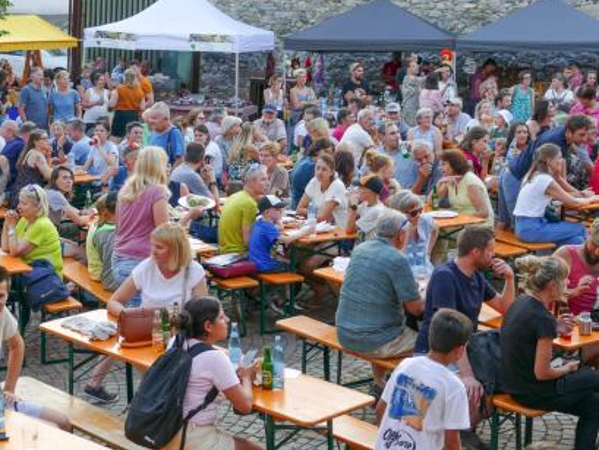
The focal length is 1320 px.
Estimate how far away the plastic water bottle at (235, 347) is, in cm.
727.7
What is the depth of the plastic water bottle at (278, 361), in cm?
703.1
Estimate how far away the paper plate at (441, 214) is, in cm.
1120.3
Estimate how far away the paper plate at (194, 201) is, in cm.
1133.6
